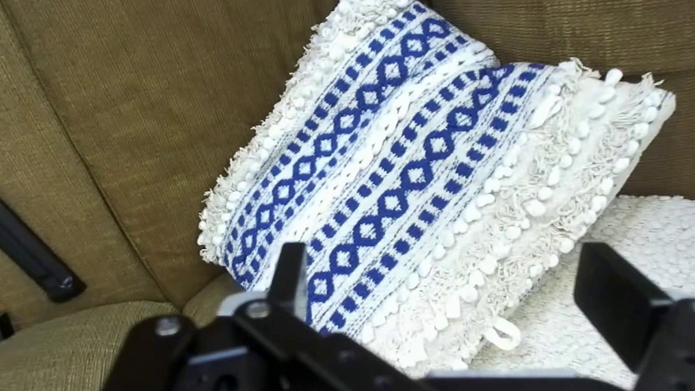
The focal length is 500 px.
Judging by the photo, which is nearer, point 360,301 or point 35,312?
point 360,301

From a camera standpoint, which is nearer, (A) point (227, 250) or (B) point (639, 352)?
(B) point (639, 352)

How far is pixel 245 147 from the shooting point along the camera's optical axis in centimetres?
72.1

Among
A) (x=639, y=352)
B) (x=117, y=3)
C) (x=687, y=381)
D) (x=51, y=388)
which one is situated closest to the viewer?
(x=687, y=381)

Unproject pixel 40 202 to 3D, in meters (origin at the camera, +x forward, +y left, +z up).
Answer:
(0.696, 0.427, -0.010)

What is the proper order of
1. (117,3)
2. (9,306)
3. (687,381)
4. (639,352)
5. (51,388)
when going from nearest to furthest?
(687,381) < (639,352) < (117,3) < (51,388) < (9,306)

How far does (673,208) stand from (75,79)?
73.3cm

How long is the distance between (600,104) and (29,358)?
2.646 ft

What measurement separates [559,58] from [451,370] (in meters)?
0.35

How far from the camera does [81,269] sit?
751 mm

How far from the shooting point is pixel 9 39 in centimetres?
60.8

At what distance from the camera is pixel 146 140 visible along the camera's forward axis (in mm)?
692

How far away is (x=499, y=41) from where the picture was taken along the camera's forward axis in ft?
2.01

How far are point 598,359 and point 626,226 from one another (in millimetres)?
160

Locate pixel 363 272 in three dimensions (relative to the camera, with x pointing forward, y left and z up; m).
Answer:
(0.548, -0.017, -0.084)

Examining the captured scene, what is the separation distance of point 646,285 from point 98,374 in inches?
28.80

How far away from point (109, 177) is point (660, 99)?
67.3 centimetres

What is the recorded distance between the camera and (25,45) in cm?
61.5

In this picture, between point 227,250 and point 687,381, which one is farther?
point 227,250

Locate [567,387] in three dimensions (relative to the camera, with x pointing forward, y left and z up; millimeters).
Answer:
(92, -40, -35)

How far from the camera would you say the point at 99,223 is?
727 millimetres

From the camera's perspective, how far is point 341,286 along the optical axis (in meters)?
0.55

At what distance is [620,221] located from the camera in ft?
1.87
